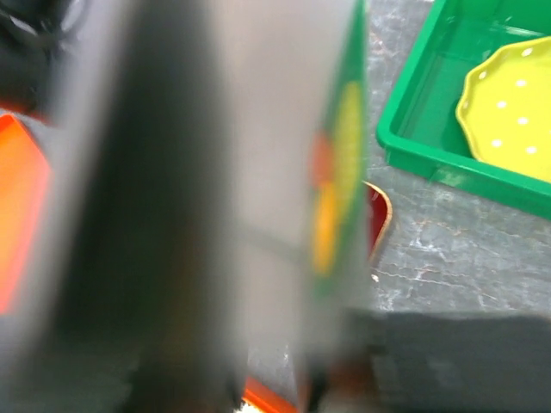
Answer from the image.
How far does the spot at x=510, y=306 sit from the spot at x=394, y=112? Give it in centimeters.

Estimated: 19.7 centimeters.

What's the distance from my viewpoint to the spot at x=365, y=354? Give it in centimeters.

Depth: 4.8 centimeters.

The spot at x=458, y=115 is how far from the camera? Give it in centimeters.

The spot at x=458, y=115 sits about 33.1 centimeters away.

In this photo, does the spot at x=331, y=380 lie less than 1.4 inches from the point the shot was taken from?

Nope

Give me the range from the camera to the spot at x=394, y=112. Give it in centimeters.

About 30.4 centimeters.

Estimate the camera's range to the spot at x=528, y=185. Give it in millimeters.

Around 262 millimeters.

